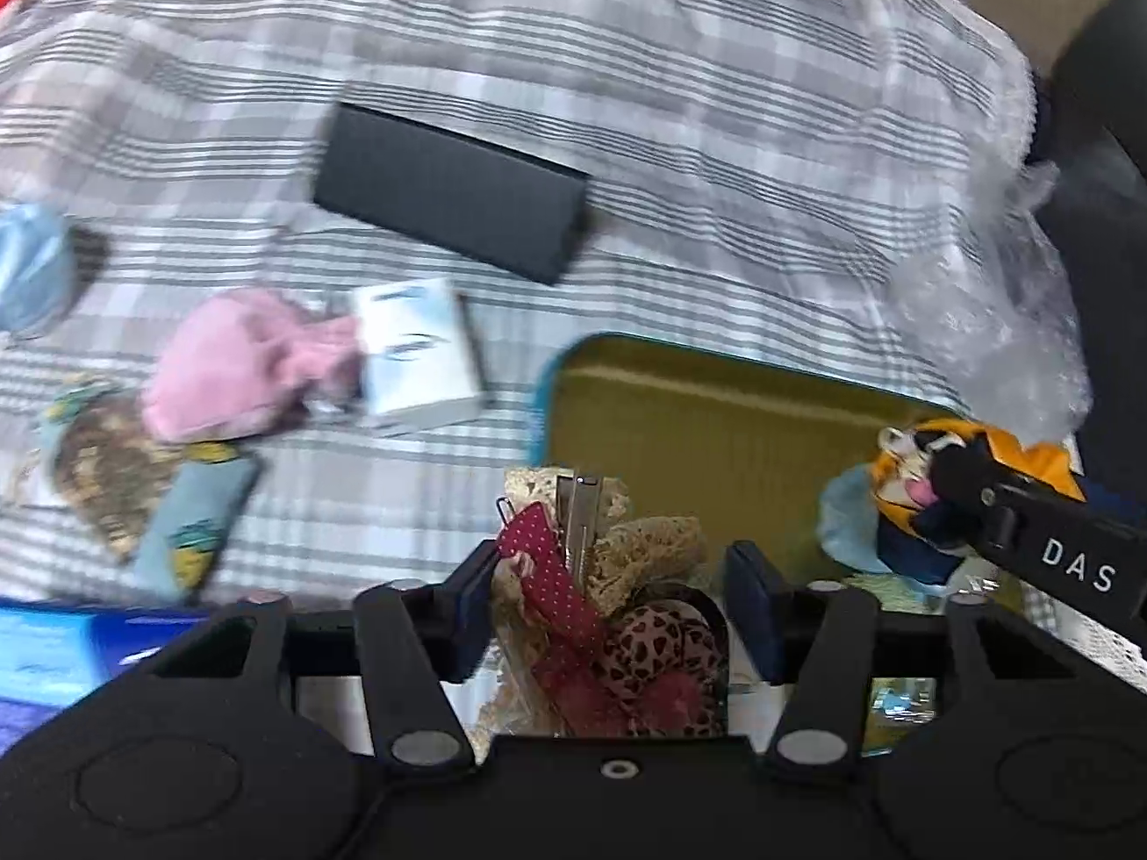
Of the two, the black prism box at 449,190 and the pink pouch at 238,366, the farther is the black prism box.
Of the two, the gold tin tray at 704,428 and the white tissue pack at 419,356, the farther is the gold tin tray.
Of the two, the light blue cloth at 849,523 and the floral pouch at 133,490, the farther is the light blue cloth.
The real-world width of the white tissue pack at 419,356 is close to 5.3 cm.
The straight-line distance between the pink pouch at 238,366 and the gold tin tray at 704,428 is 23.5 cm.
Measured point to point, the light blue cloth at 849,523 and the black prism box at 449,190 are 28.8 cm apart.
